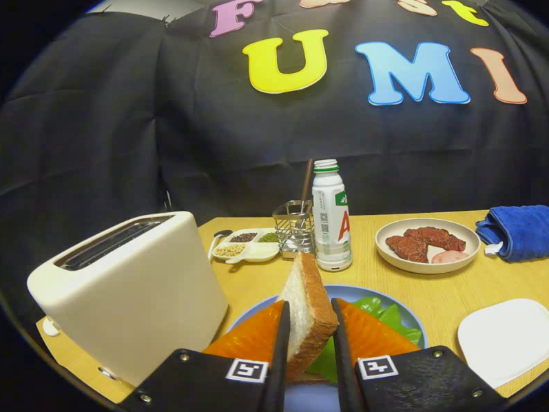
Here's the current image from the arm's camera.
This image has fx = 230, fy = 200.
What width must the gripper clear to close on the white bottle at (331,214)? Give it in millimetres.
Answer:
60
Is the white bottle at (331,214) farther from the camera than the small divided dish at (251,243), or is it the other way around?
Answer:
small divided dish
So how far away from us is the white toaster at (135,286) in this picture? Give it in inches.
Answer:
5.3
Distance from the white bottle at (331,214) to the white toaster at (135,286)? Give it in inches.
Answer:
11.9
